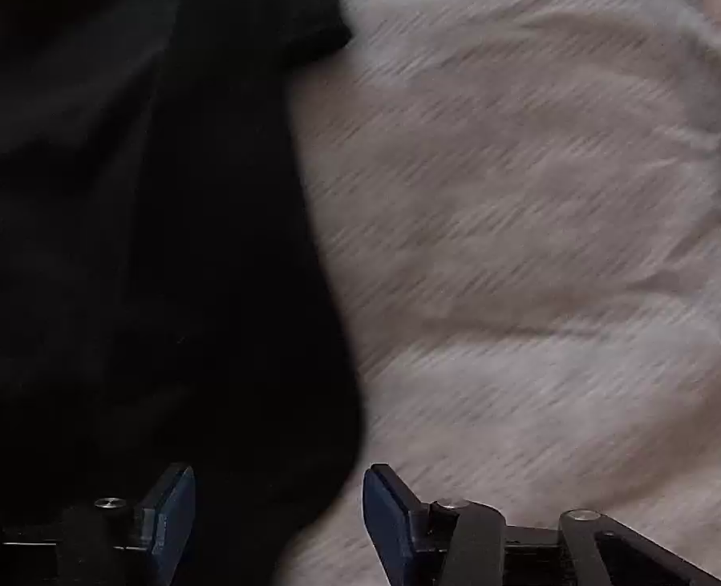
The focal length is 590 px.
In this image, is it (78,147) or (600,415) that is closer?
(600,415)

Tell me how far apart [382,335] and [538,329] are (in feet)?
0.150

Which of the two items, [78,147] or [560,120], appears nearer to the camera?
[560,120]

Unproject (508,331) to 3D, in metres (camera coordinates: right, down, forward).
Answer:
(0.042, 0.010, 0.166)

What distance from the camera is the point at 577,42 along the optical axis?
191 mm

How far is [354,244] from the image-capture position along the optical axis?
0.190m

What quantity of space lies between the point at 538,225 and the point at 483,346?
0.041 m

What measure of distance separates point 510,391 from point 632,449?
3.8 centimetres

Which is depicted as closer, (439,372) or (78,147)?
(439,372)

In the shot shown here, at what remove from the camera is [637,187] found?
0.568 feet

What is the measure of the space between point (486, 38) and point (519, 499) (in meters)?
0.152

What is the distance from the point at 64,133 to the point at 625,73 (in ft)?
0.763

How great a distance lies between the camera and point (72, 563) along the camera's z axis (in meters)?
0.070

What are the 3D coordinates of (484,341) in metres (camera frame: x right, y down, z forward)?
(0.035, 0.013, 0.167)

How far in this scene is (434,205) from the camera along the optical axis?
187 millimetres

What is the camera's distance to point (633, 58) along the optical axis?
187 mm

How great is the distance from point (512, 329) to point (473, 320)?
0.46 inches

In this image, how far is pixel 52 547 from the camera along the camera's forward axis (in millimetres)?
75

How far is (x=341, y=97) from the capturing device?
0.208 meters

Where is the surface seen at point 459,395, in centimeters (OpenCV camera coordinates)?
(2.7, 2.8, 16.3)

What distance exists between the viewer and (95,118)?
0.245 m
